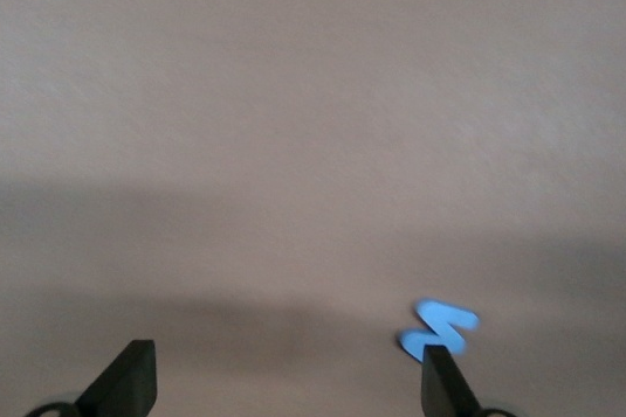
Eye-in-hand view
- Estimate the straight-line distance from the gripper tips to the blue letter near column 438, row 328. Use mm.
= 109
